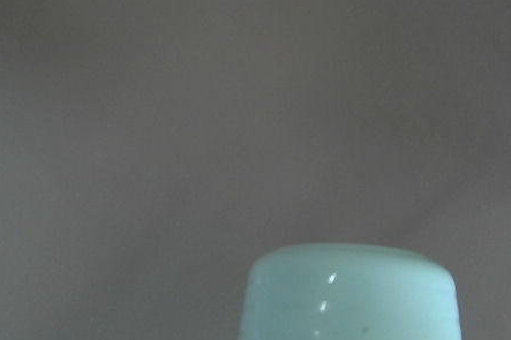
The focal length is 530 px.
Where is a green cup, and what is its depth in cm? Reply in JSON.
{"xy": [350, 338], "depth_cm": 11.9}
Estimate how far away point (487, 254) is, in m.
0.270
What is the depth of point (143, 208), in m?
0.326
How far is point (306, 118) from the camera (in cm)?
28.4
